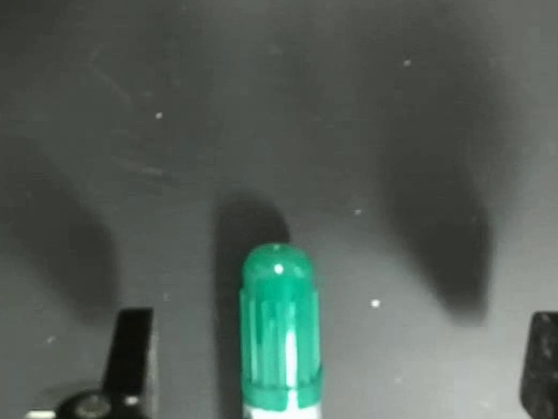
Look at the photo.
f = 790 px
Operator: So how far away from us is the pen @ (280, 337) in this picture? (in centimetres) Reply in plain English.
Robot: Along the camera's viewing axis, the pen @ (280, 337) is 16.1 cm out.
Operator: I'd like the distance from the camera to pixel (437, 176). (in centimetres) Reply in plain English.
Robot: The camera sees pixel (437, 176) at a depth of 17.3 cm.
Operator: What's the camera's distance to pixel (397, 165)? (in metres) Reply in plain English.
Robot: The camera is separated from pixel (397, 165) by 0.172 m.
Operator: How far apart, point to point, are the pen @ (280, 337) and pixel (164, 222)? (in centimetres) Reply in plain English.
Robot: The 3D distance between the pen @ (280, 337) and pixel (164, 222) comes to 3.5 cm.
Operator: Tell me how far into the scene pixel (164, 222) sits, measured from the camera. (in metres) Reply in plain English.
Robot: Seen from the camera, pixel (164, 222) lies at a depth of 0.168 m.
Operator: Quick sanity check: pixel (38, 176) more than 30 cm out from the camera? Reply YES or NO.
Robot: NO.
